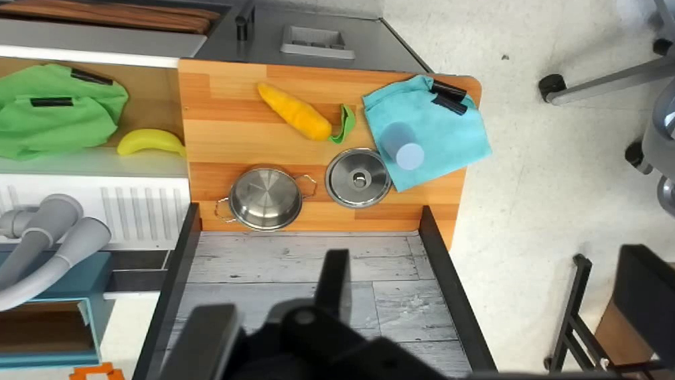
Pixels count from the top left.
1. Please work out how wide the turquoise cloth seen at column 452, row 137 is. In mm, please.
144 millimetres
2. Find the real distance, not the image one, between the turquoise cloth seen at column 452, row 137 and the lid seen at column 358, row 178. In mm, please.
150 millimetres
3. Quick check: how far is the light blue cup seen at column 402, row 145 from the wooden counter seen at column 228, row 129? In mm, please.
232 millimetres
